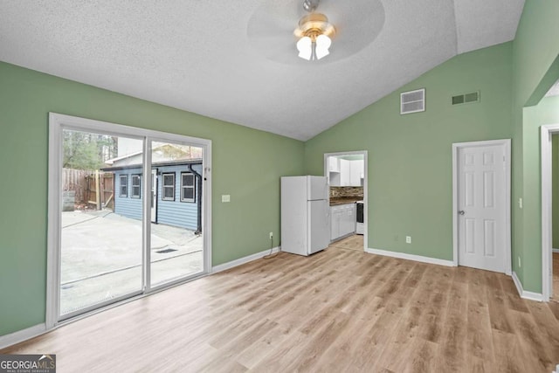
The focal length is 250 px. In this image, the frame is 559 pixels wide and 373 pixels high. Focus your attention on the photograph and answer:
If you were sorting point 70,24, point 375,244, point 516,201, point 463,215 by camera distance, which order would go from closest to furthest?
point 70,24
point 516,201
point 463,215
point 375,244

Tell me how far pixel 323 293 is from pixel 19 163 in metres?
3.46

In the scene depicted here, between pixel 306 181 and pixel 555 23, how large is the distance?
3625 millimetres

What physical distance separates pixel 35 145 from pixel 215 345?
2475 mm

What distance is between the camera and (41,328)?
2389 millimetres

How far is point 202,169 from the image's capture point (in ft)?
12.9

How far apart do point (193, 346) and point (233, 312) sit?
63 cm

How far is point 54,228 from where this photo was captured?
2.48 metres

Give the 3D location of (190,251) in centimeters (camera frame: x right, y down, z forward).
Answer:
(-138, 101, 395)

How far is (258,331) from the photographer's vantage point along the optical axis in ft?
7.92

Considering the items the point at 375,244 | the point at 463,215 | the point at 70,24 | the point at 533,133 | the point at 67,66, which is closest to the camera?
the point at 70,24

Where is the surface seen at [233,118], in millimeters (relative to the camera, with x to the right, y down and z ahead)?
(-767, -1139, 4234)

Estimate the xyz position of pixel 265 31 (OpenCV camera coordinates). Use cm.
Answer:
(-15, -167, 271)

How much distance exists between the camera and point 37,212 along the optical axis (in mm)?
2385

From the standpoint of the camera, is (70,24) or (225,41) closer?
(70,24)

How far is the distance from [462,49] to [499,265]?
3478mm

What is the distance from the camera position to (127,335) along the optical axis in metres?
2.36

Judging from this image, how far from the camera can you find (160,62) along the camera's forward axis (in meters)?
2.67

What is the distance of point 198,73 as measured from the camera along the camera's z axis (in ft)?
9.84

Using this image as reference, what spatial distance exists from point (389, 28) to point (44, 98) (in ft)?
12.6

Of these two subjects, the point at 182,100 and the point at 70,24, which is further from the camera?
the point at 182,100

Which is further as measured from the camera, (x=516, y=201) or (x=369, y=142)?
(x=369, y=142)

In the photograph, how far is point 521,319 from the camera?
8.54 feet
